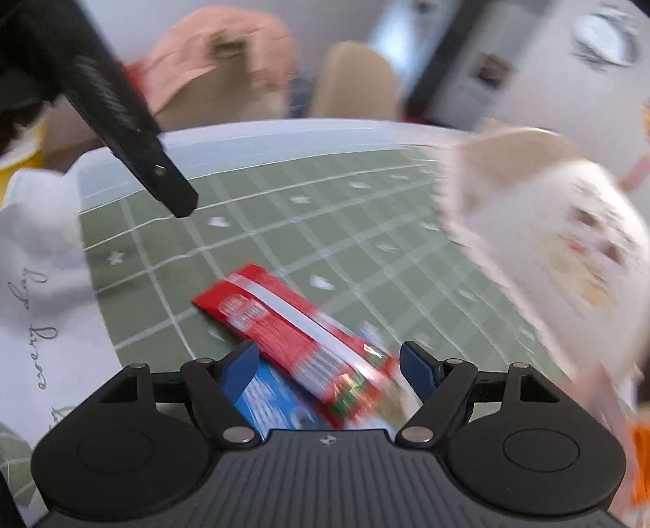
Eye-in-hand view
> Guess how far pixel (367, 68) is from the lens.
Depth: 34.6 inches.
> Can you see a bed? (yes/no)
No
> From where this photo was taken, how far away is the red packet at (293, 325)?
Maybe 7.7 inches.
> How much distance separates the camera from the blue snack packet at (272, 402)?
The camera is 6.6 inches from the blue snack packet at (272, 402).
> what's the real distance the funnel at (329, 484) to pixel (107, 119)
I can't see the funnel here.
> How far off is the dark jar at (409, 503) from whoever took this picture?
I can't spot any dark jar.
